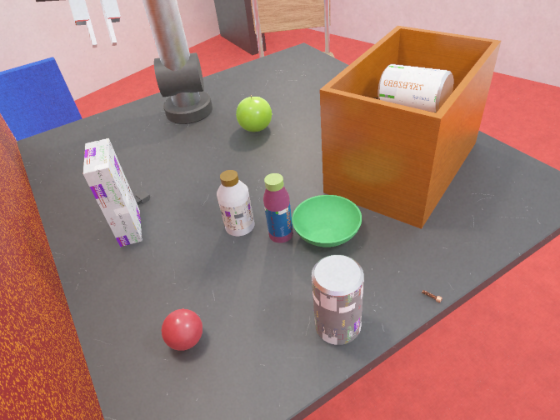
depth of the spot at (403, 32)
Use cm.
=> Roughly 85.7 centimeters from the viewpoint.
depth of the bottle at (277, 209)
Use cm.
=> Roughly 70.5 centimeters from the viewpoint.
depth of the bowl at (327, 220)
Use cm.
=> Roughly 78.3 centimeters from the viewpoint.
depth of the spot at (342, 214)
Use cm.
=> Roughly 77.9 centimeters from the viewpoint.
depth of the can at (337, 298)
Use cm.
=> Roughly 52.6 centimeters from the viewpoint.
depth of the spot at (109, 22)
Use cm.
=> Roughly 49.2 centimeters from the viewpoint.
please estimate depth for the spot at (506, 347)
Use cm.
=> Maybe 155.3 centimeters.
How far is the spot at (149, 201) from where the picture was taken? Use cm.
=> Around 87.9 centimeters.
